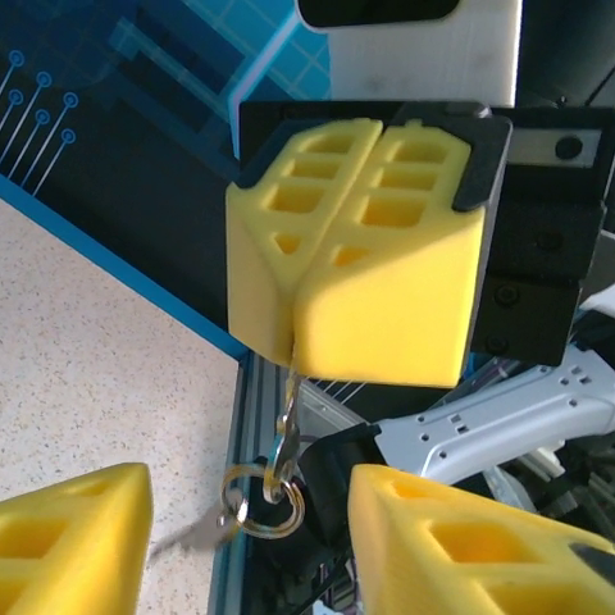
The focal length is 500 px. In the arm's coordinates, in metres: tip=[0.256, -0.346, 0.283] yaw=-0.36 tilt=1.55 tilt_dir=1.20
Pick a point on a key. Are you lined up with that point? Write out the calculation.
Key: at (219, 524)
Going straight down, the gripper lands at: (250, 490)
Gap right in the image ≈ 0.162 m (measured parallel to the ground, though from here the point appears left of the landing spot)
Gap up in the image ≈ 0.232 m (measured parallel to the ground, though from here the point appears below the landing spot)
Image right, in the arm's axes = (cos(yaw), sin(yaw)) = (cos(-0.36), sin(-0.36)) = (0.936, -0.352)
Image up, in the arm's axes = (-sin(yaw), cos(yaw)) = (0.352, 0.936)
Move = gap right * image right + gap up * image up = 0.162 * (0.936, -0.352) + 0.232 * (0.352, 0.936) = (0.233, 0.160) m
Target = tip + move = (0.256, -0.346) + (0.233, 0.160) = (0.489, -0.186) m
Length of the move = sqrt(0.233^2 + 0.160^2) = 0.283 m
Lined up (within 0.02 m)? 0.283 >= 0.02, so no
